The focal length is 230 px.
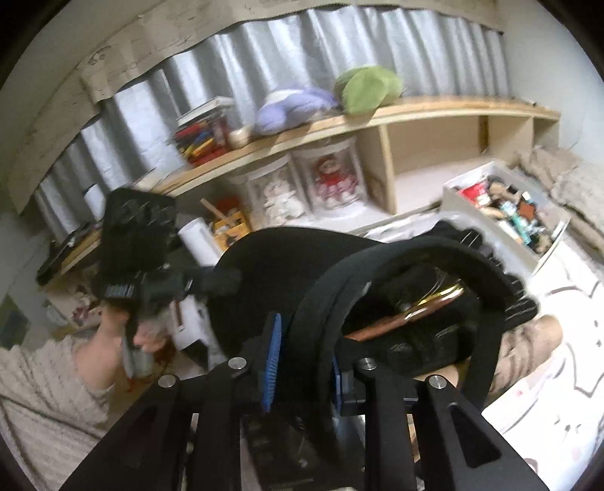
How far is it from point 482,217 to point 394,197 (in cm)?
23.6

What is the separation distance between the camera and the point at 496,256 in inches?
8.66

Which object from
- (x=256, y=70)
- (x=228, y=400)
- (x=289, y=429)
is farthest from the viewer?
(x=256, y=70)

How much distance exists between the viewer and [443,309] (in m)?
0.19

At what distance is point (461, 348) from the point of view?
16.7 cm

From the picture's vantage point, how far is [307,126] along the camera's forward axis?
0.42 meters

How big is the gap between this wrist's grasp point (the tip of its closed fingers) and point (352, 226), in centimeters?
50.7

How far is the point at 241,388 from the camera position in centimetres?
7.1

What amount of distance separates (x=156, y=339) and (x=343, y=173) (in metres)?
0.59

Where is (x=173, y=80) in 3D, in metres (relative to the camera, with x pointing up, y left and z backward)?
(0.586, 0.429, -0.499)

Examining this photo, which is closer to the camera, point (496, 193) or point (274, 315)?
point (274, 315)

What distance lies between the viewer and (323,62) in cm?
55.4

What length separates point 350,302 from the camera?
87mm

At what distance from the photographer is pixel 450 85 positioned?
60.6 cm

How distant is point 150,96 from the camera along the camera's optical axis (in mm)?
510

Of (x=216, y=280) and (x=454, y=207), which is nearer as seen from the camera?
(x=216, y=280)

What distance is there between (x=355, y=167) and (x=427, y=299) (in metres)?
0.47

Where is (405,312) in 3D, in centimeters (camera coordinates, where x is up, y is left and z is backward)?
(-5.0, -9.5, -20.2)

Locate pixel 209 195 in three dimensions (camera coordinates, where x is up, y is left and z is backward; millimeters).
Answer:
(225, 333, -748)

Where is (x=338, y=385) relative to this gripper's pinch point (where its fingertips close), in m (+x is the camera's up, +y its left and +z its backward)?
(-0.007, -0.011, 0.057)

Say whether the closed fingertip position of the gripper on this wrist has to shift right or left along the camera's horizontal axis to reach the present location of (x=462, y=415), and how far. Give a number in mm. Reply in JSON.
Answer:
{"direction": "right", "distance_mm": 49}

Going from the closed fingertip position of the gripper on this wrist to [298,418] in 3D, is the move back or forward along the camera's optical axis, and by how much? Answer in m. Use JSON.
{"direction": "back", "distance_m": 0.046}

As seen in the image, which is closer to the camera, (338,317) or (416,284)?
(338,317)

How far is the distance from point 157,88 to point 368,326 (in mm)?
889

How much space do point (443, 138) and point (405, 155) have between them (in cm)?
20.3

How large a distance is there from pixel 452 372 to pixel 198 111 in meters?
0.56

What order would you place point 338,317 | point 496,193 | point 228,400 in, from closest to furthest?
point 228,400 → point 338,317 → point 496,193
